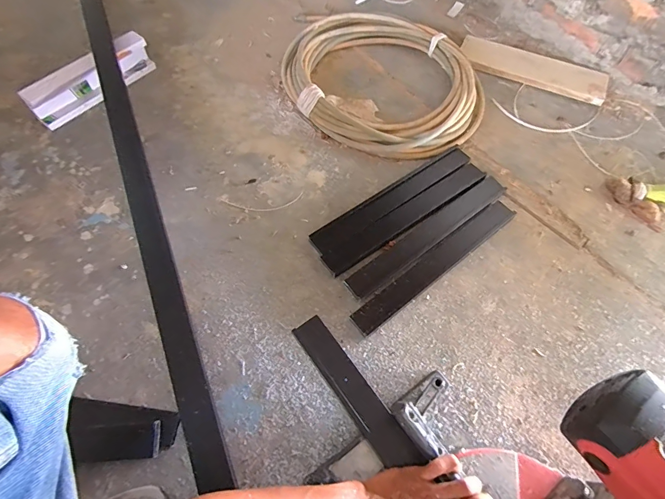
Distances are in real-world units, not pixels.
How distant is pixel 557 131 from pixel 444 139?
0.910ft

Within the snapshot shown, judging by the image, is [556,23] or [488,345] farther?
[556,23]

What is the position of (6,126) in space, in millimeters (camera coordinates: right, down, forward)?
(-671, -253, 786)

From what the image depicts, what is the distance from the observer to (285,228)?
2.370 feet

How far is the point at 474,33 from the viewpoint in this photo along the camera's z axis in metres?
1.01

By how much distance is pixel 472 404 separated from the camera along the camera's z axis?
588mm

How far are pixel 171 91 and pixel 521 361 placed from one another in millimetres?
890

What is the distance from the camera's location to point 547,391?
1.967ft

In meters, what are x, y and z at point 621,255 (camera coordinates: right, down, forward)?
(0.541, 0.012, 0.715)

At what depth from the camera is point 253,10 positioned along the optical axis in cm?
98.2

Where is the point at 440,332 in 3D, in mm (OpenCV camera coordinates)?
(181, 139, 641)

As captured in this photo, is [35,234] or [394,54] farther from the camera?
[394,54]

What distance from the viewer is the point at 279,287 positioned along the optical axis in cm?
66.6

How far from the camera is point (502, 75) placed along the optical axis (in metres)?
0.91

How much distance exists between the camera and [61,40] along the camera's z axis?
916 millimetres

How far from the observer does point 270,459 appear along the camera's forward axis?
0.54 meters

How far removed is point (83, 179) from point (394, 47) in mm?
765

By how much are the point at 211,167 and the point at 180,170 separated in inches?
2.50

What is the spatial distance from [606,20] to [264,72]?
31.45 inches

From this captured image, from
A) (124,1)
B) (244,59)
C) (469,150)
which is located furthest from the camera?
(124,1)

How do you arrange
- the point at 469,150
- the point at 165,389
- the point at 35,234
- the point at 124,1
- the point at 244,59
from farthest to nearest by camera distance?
the point at 124,1 → the point at 244,59 → the point at 469,150 → the point at 35,234 → the point at 165,389

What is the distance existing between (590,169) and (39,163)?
3.666ft
